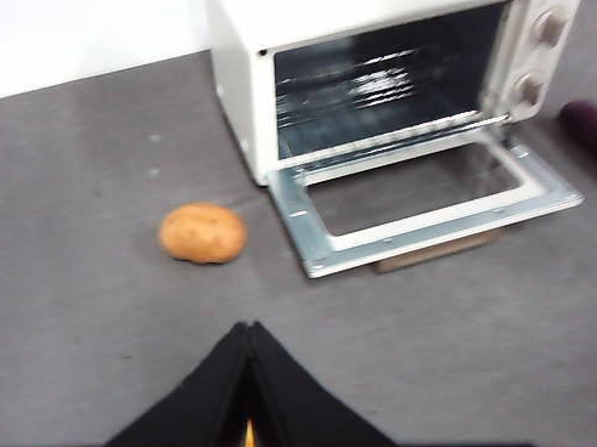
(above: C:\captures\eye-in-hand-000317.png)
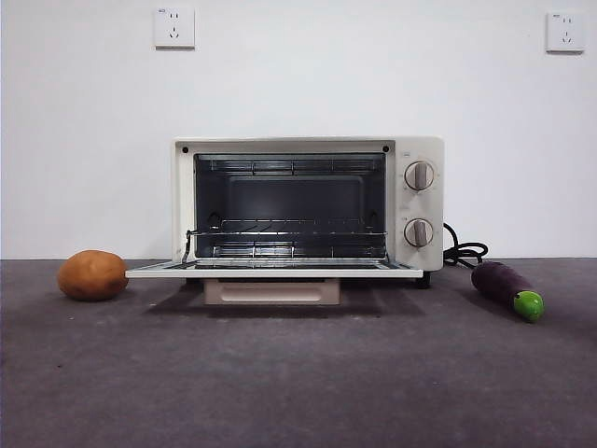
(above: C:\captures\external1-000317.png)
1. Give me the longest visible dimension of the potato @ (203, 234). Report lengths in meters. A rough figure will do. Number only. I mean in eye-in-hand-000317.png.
0.10
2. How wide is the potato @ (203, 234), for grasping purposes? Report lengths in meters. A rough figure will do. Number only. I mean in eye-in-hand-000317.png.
0.06
